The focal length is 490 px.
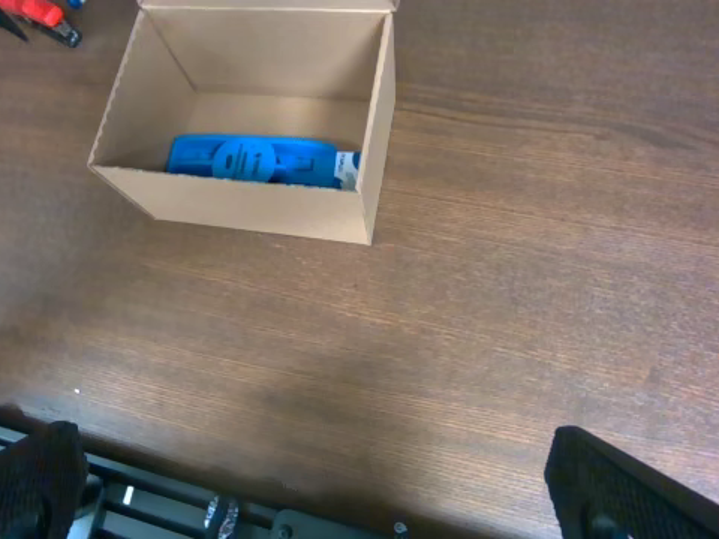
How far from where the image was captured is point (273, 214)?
1.188 ft

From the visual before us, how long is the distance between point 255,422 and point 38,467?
0.300 meters

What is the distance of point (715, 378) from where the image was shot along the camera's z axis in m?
0.348

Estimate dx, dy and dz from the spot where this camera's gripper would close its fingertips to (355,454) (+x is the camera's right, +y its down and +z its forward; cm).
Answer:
(0.5, 9.9, 25.7)

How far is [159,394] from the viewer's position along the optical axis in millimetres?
374

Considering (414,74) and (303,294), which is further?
(414,74)

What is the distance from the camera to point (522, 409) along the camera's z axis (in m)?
0.352

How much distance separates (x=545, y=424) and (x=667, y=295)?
5.04 inches

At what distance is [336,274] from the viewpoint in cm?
38.9

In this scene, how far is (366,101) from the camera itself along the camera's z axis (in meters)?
0.429

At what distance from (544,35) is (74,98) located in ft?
1.465

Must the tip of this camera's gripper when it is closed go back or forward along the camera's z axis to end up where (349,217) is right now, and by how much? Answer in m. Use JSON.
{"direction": "forward", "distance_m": 0.253}

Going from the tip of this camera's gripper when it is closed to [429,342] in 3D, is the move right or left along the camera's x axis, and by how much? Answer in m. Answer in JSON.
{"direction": "right", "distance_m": 0.060}

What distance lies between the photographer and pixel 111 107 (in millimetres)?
338

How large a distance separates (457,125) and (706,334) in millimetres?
237

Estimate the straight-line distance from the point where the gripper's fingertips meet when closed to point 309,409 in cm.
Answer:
27.8

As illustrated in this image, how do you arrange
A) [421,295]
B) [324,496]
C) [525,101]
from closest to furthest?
[324,496] < [421,295] < [525,101]

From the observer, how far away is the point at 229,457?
0.357 m

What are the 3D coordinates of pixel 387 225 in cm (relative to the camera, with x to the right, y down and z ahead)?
(2.2, -3.6, 39.7)

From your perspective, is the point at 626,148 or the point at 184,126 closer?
the point at 626,148

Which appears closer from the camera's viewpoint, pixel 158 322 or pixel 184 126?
pixel 158 322

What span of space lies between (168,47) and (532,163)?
0.315 metres

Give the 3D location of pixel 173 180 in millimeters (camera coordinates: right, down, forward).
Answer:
(-130, -62, 327)

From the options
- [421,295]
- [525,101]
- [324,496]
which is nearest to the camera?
[324,496]

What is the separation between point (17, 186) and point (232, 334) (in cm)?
27.0

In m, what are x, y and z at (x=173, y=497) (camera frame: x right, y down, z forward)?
(-0.133, 0.163, 0.335)

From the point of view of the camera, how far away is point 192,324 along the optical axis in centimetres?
38.7
